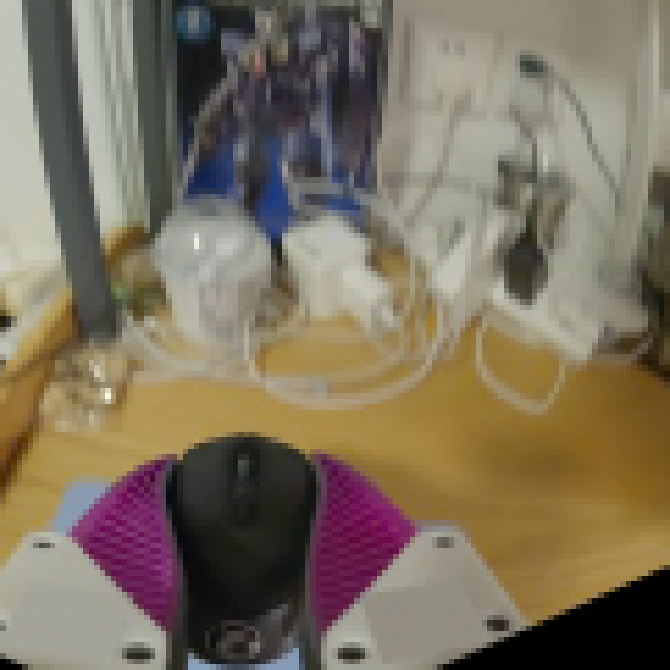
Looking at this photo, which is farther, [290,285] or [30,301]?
[30,301]

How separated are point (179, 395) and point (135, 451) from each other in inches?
2.39

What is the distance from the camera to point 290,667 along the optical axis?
22.4 cm

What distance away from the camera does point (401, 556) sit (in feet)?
0.333

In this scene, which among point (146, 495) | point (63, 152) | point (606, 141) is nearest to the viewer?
point (146, 495)

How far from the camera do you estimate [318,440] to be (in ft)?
1.144

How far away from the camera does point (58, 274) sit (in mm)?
516

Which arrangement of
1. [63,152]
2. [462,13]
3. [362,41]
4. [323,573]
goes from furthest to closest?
[462,13], [362,41], [63,152], [323,573]

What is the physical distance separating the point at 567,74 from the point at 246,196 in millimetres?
374

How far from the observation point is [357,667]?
0.222ft

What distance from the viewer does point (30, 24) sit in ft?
0.688

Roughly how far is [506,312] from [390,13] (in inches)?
11.43

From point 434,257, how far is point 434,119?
0.477 feet

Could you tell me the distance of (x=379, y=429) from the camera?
36.3 centimetres

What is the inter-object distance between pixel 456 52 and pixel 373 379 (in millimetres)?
324

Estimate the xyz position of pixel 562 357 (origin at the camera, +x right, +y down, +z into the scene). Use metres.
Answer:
(0.226, 0.028, 0.439)

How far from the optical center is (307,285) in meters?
0.435

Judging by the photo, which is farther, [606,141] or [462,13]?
[606,141]

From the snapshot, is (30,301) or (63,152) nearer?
(63,152)

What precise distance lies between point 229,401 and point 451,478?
177 mm

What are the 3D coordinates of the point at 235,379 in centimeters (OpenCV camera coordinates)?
(-7.8, 3.6, 38.2)

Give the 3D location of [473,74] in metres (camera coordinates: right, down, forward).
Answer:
(0.153, -0.253, 0.427)

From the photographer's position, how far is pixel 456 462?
1.133ft
